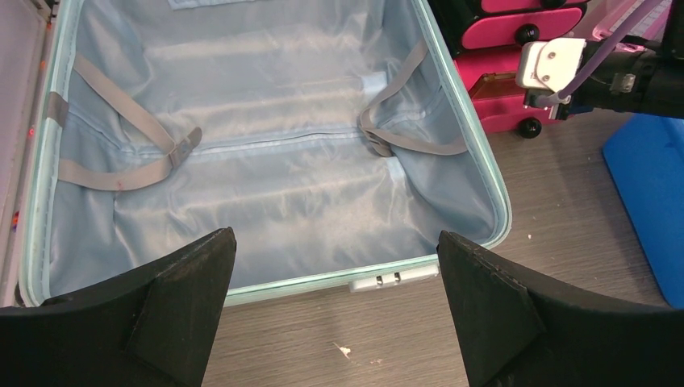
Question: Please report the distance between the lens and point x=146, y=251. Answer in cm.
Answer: 38.5 cm

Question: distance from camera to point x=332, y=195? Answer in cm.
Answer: 42.6 cm

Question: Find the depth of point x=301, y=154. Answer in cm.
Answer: 45.7 cm

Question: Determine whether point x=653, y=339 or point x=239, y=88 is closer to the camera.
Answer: Point x=653, y=339

